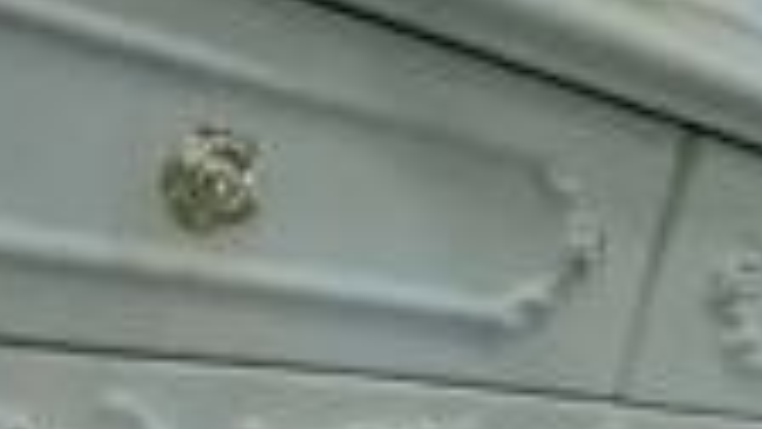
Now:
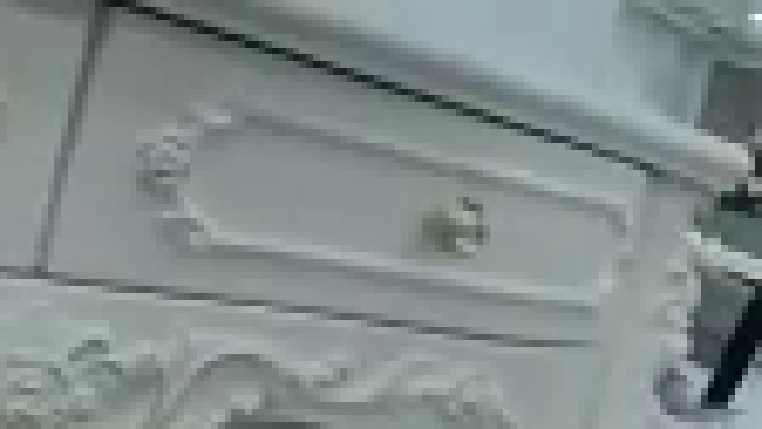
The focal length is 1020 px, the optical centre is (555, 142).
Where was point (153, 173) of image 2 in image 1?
[723, 298]
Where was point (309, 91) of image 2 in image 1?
out of view
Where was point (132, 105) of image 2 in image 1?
[710, 232]
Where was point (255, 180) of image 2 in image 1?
out of view
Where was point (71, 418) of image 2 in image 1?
out of view
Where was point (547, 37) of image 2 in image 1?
out of view
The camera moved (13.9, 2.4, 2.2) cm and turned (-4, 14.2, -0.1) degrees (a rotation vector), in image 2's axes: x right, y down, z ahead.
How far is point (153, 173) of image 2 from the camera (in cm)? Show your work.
Same point in image 1: (723, 298)
Lens distortion: too large to triangulate
Estimated depth ~ 43.1 cm
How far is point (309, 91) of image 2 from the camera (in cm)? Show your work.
Same point in image 1: out of view, so can't triangulate
Estimated depth ~ 47.7 cm
